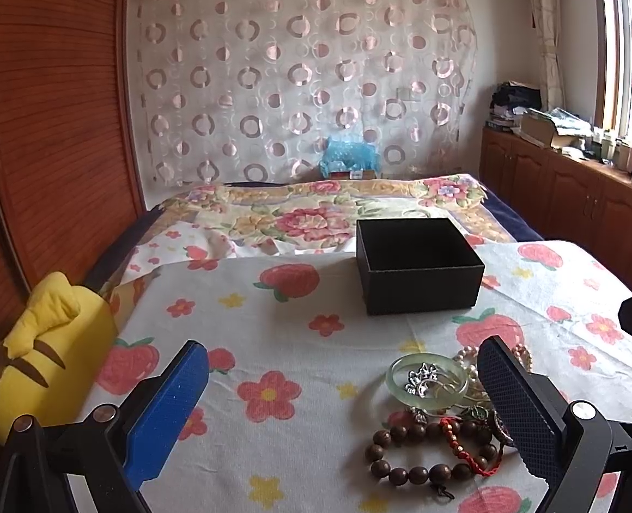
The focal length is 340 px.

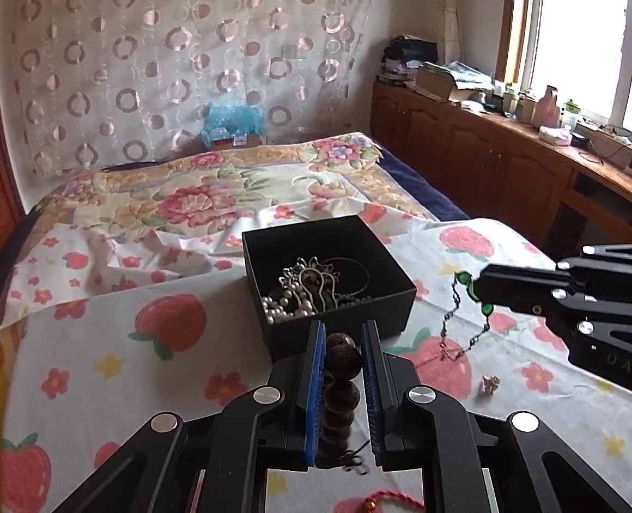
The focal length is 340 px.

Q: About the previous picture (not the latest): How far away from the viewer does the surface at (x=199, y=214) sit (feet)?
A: 4.1 feet
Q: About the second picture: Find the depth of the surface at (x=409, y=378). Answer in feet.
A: 0.3 feet
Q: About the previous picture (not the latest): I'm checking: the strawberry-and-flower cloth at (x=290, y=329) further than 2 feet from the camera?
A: no
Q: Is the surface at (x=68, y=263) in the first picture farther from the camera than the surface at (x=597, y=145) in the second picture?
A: no
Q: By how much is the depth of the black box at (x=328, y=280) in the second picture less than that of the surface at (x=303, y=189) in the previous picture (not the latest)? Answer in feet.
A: 3.8 feet
